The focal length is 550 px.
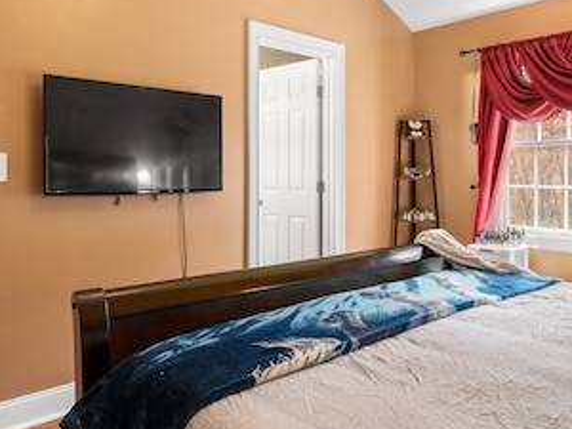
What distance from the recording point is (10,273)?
2558mm

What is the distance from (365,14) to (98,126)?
7.85ft

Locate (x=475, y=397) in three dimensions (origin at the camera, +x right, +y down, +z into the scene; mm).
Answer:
(412, 394, 1184)

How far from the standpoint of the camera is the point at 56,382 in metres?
2.73

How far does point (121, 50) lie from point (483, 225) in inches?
108

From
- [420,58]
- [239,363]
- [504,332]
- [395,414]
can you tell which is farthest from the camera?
[420,58]

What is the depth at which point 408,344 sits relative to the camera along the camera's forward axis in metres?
1.53

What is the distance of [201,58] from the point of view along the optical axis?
316cm

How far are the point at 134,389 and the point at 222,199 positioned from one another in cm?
207

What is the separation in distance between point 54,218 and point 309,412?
1.99 m

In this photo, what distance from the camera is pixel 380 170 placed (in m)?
4.33

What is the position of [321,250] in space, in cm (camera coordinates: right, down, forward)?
(27, 26, 406)

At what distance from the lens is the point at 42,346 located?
268 centimetres

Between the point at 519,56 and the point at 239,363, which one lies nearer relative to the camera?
the point at 239,363

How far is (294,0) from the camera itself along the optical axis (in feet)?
12.0

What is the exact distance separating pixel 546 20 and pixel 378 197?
174cm

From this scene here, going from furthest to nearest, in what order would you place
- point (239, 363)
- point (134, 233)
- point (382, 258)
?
point (134, 233), point (382, 258), point (239, 363)

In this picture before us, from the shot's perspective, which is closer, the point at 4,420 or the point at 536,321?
the point at 536,321

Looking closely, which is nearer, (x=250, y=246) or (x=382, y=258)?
(x=382, y=258)

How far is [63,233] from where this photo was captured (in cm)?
271

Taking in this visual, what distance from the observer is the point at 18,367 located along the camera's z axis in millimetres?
2611

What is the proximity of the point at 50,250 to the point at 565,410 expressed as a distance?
7.62ft

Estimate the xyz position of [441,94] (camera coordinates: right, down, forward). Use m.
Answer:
(1.27, -0.98, 4.37)
